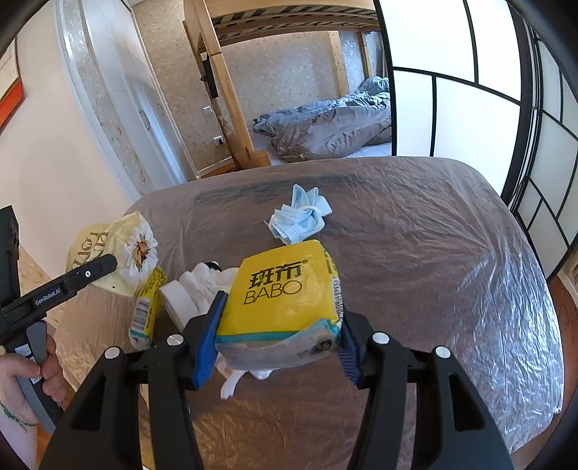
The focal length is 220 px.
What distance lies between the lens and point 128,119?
2.205 ft

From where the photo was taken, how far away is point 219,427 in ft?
0.41

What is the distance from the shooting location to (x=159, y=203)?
0.39 metres

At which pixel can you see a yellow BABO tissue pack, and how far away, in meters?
(282,293), 0.099 meters

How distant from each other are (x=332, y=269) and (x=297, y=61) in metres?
2.93

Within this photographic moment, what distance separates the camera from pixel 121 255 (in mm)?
173

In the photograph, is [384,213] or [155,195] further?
[155,195]

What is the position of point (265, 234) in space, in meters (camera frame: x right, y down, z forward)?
(-0.016, -0.011, 0.255)

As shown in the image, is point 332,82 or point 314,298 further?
point 332,82

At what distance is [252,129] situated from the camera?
6.678 ft

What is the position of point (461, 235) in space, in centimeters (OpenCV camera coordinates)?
(19.7, -0.9, 18.1)

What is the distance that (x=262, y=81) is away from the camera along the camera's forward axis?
2.10m

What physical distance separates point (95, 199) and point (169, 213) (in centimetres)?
35.5

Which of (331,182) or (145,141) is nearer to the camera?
(331,182)

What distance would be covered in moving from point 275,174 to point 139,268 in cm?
24.7

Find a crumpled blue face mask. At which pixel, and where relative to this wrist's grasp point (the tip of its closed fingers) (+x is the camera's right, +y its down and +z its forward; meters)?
[300,217], offset (0.020, -0.063, 0.091)

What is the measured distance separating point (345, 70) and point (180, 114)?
2.11 metres

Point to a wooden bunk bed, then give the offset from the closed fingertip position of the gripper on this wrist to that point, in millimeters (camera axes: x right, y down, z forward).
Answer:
(236,103), offset (-219, -748, 828)

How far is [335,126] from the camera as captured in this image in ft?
4.48

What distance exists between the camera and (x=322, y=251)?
0.12m
